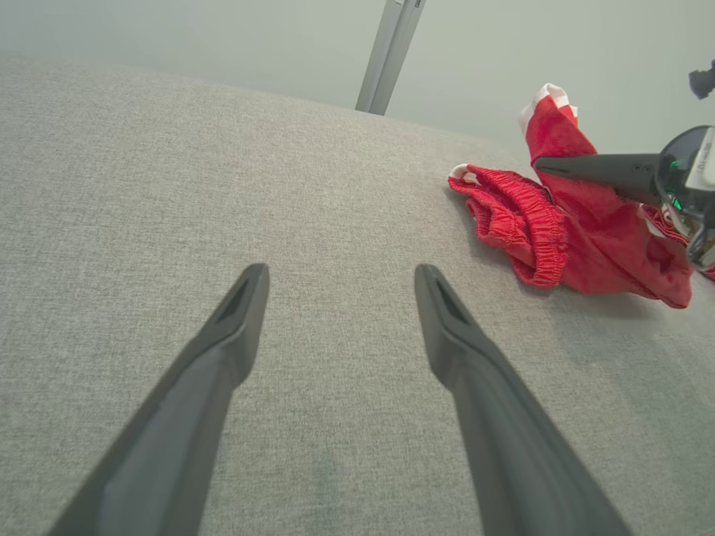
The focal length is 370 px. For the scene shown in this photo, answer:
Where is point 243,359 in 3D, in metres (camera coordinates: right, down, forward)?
(-0.027, 0.022, 0.086)

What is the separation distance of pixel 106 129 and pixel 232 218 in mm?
128

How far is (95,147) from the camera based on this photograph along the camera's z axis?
0.229 meters

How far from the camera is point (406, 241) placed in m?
0.262

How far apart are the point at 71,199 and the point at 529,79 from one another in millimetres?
832

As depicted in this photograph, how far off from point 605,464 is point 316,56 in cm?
70.7

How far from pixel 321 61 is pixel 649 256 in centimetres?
62.2

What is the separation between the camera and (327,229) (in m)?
0.244

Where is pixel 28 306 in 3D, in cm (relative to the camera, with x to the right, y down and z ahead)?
(-14.7, 1.7, 14.9)

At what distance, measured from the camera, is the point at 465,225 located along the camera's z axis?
0.987ft

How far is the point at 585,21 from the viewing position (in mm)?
678

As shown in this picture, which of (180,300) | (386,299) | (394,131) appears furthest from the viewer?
(394,131)

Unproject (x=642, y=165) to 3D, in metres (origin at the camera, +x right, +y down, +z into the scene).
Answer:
(0.158, -0.057, 0.207)

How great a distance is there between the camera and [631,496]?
0.649ft

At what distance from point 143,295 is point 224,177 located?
0.359 ft

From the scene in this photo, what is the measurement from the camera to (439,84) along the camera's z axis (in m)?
0.736

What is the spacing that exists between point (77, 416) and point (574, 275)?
0.974 ft

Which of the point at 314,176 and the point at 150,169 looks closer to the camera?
the point at 150,169

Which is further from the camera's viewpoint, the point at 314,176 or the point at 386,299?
the point at 314,176

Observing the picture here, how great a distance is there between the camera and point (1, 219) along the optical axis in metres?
0.170

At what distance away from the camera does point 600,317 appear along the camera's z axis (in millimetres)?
277

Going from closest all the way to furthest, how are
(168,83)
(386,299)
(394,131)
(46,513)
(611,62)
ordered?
(46,513) < (386,299) < (168,83) < (394,131) < (611,62)

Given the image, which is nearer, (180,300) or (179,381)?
(179,381)
